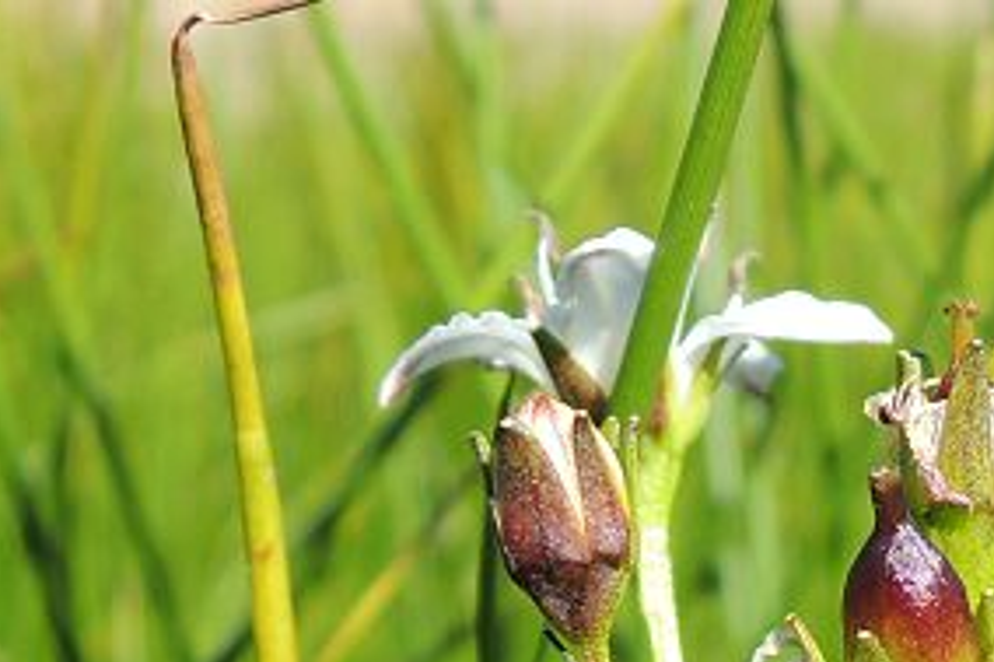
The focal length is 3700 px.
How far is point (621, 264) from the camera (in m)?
0.145
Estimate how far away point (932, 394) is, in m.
0.137
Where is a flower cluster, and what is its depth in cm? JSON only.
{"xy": [603, 323], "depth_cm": 14.7}
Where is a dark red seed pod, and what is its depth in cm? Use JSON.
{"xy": [915, 614], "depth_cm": 12.8}
